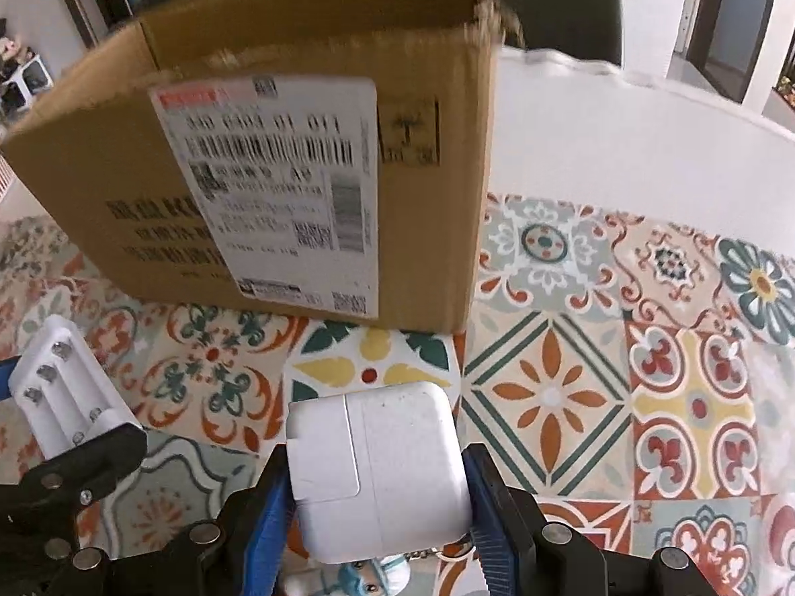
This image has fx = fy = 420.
First claim: the small astronaut figurine keychain at 326,590 is not nearer the camera than the white power adapter at 378,481. Second claim: the white power adapter at 378,481 is not nearer the camera than the small astronaut figurine keychain at 326,590. Which is accurate, the second claim or the first claim?
the first claim
In a nearest-first ordering of the white power adapter at 378,481 and the small astronaut figurine keychain at 326,590 by distance from the camera, would placing the small astronaut figurine keychain at 326,590 second be wrong or correct?
correct
